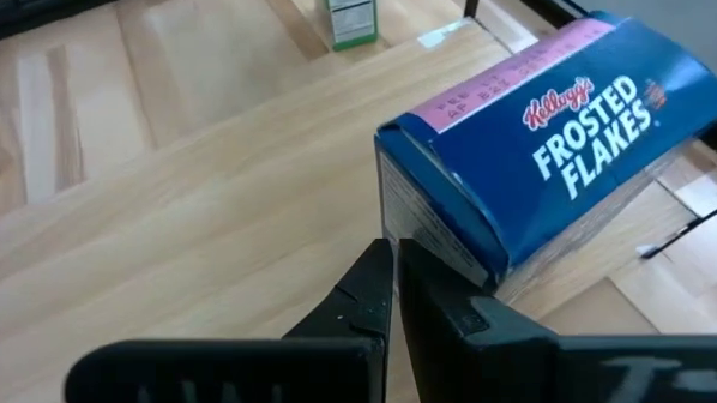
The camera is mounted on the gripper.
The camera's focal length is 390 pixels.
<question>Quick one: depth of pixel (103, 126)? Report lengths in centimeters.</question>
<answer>32.5 cm</answer>
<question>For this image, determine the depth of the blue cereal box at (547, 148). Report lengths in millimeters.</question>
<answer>82 mm</answer>
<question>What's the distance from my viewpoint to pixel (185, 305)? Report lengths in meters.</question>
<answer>0.199 m</answer>
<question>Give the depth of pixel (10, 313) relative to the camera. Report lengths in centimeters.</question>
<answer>20.5 cm</answer>
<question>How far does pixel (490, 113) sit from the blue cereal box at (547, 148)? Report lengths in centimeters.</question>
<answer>1.4 cm</answer>
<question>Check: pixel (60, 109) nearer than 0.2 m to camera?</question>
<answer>no</answer>
